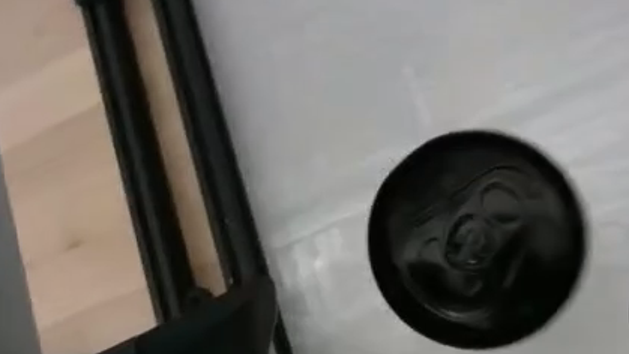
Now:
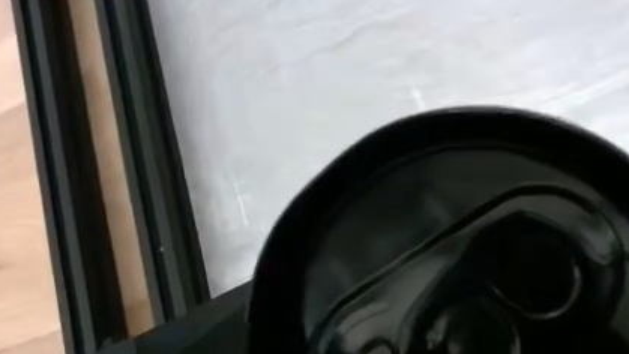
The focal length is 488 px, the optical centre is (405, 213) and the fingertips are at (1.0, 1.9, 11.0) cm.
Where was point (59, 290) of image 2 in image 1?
[143, 255]
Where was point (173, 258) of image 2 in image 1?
[236, 229]
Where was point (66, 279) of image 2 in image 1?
[148, 247]
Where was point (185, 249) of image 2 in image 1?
[244, 222]
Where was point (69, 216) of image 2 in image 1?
[147, 198]
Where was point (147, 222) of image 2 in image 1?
[213, 201]
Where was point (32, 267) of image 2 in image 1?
[114, 240]
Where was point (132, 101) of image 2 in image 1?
[195, 104]
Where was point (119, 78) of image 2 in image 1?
[182, 86]
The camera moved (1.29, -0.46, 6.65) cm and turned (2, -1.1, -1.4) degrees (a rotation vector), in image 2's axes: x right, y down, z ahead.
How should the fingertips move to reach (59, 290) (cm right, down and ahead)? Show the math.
Match in image 1: (143, 255)
Lens distortion: small
Corrected for the turn = (143, 255) rotated by (-2, 1.1, 1.4) degrees = (153, 265)
Disparity in x = 153 - 59 = 94 px
Pixels from centre = 153 - 405 = -252 px
Depth = (focal length · move right - pixels from centre · move ahead) / disparity = (488 · 1.29 - (-252) · 6.65) / 94 = (629.52 - (-1675.8)) / 94 = 2305.32 / 94 = 24.5 cm
Right of the camera ≈ -17.6 cm
Down from the camera ≈ 4.0 cm
From the fingertips = (right, down, depth) - fingertips = (-17.6, 4.0, 24.5) - (1.0, 1.9, 11.0) = (-18.6, 2.1, 13.5) cm
Between the fingers? no
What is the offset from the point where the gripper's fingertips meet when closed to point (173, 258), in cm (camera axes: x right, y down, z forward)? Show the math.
Match in image 1: (236, 229)
Lens distortion: small
Corrected for the turn = (236, 229) rotated by (-2, 1.1, 1.4) degrees = (246, 242)
Disparity in x = 246 - 173 = 73 px
Pixels from centre = 246 - 405 = -159 px
Depth = (focal length · move right - pixels from centre · move ahead) / disparity = (488 · 1.29 - (-159) · 6.65) / 73 = (629.52 - (-1057.35)) / 73 = 1686.87 / 73 = 23.1 cm
Right of the camera = (x - centre x) · depth / focal length = (173 - 405) · 23.1 / 488 = -11.0 cm
Down from the camera = (y - centre y) · depth / focal length = (258 - 213) · 23.1 / 488 = 2.1 cm
From the fingertips = (right, down, depth) - fingertips = (-11.0, 2.1, 23.1) - (1.0, 1.9, 11.0) = (-12.0, 0.2, 12.1) cm
Between the fingers? no
